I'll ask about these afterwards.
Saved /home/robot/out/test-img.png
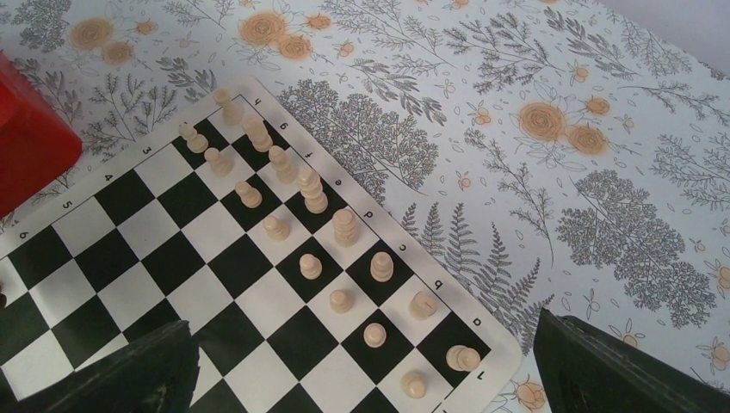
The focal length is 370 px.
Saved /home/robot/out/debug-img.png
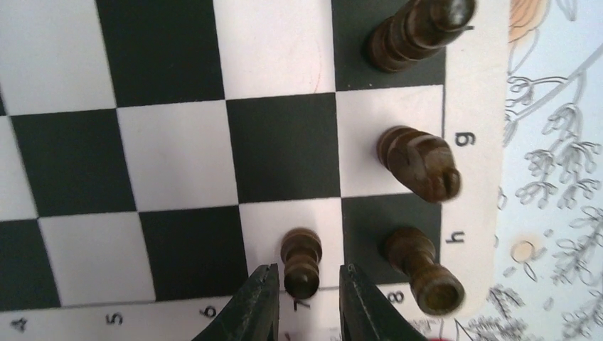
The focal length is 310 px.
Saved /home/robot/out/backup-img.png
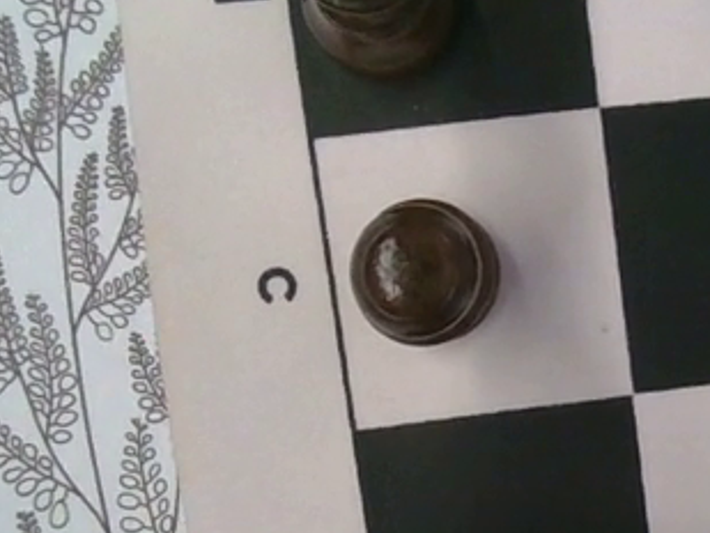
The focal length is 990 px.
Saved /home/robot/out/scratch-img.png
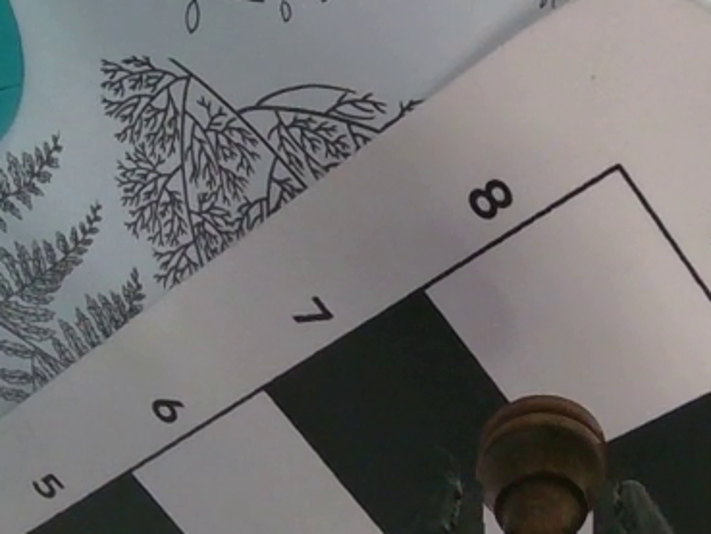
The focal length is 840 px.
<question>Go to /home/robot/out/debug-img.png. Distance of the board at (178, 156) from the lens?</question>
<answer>107 millimetres</answer>
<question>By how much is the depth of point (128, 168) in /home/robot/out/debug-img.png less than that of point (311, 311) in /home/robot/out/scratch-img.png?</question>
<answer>33 millimetres</answer>
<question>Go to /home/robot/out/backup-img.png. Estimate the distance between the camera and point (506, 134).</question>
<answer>127 millimetres</answer>
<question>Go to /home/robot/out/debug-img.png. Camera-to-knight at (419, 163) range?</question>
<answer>77 millimetres</answer>
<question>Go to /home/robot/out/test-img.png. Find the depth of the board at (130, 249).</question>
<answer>286 millimetres</answer>
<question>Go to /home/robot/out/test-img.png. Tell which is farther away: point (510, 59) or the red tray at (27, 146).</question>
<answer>point (510, 59)</answer>
